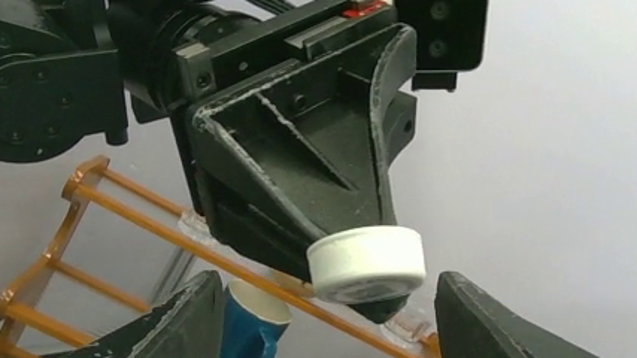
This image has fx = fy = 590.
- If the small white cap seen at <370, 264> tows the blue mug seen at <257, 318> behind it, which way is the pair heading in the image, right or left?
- Right
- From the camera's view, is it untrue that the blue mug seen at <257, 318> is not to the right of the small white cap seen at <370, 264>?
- No
